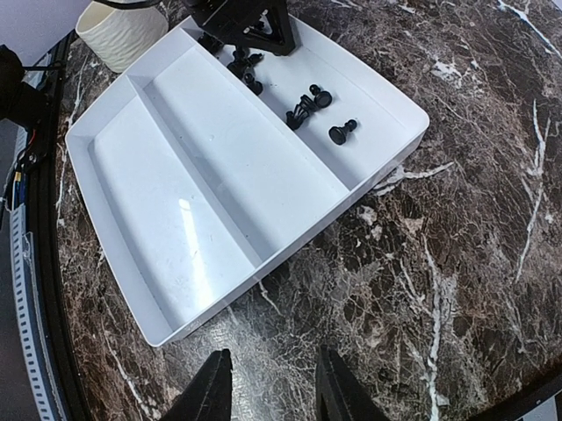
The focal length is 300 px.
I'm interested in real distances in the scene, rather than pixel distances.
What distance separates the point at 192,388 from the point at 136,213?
0.234m

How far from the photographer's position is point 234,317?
22.5cm

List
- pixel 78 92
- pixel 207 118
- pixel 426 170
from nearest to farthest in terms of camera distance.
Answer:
pixel 426 170
pixel 207 118
pixel 78 92

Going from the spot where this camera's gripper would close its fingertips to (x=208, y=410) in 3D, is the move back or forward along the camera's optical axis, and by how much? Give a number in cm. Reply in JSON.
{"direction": "back", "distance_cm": 2.7}

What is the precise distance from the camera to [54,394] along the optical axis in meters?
0.249

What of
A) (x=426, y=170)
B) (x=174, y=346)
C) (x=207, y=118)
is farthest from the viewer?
(x=207, y=118)

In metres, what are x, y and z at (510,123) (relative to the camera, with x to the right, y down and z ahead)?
(0.208, -0.077, 0.198)

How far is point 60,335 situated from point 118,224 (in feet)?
0.536

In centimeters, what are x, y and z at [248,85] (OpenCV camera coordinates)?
(-2.3, -11.6, 26.0)

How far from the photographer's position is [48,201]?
0.321 m

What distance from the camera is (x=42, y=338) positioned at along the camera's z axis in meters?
0.274

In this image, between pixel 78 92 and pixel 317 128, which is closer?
pixel 317 128

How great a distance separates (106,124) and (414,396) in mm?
411

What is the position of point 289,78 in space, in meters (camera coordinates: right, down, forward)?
(0.015, -0.123, 0.260)

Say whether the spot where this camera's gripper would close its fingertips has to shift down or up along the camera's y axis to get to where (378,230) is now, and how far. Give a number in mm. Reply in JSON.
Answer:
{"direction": "up", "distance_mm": 38}

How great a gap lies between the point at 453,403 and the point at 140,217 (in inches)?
12.31

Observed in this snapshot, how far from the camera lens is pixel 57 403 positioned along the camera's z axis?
0.805 feet

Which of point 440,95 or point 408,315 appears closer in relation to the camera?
point 408,315

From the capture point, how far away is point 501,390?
0.509ft

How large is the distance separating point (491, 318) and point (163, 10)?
523 mm

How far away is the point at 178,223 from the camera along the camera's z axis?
0.255m

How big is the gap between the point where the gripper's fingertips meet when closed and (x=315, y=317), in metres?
0.123

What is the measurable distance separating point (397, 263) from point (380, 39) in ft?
0.697

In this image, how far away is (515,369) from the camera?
0.156 metres

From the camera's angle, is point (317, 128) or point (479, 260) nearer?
point (479, 260)

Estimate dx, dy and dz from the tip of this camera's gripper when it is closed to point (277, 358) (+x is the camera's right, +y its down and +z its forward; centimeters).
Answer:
(0.3, 5.9, 11.6)

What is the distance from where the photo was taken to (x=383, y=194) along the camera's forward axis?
8.56 inches
